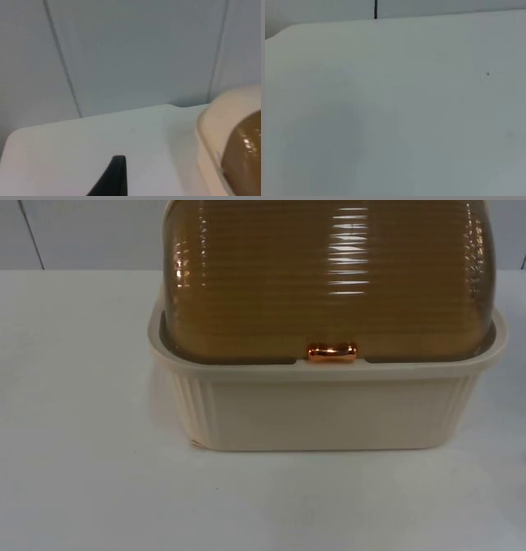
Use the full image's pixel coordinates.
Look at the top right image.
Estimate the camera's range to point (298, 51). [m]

That's 0.705 m.

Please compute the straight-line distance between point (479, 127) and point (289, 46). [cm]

About 25.7 cm, straight-line.

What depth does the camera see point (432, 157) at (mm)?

Depth: 614 mm.

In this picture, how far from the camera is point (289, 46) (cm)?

Depth: 71.0 cm.

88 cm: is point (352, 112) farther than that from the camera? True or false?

False

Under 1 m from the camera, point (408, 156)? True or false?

True

